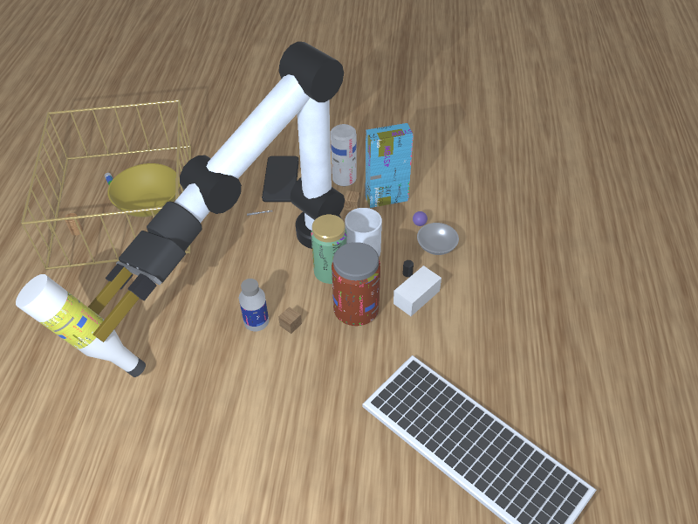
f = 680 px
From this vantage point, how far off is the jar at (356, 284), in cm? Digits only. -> 114.7
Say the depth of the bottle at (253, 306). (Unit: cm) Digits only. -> 118.3
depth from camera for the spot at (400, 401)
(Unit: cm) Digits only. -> 112.4
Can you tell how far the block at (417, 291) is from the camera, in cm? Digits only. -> 124.5
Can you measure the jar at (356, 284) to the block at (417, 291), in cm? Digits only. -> 15.1
